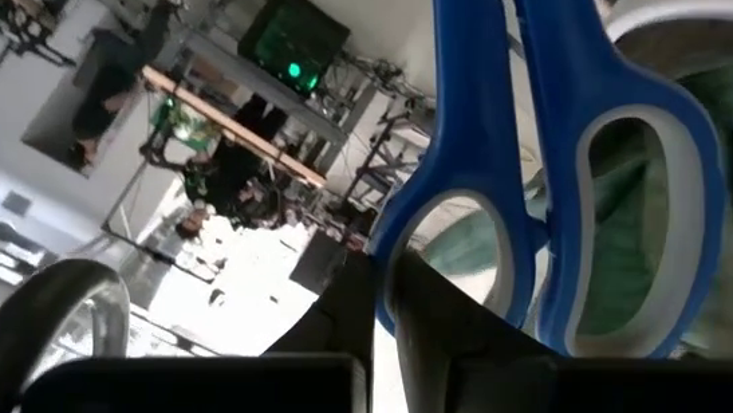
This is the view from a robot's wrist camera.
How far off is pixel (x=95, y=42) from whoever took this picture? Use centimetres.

395.1 cm

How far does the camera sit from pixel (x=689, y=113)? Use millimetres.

106 mm

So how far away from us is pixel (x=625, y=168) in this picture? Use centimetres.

16.5 cm

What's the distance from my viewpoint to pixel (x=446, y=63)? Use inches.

4.0 in

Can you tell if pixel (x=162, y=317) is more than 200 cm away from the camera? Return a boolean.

true

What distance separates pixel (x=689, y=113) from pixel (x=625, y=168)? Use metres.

0.063 m

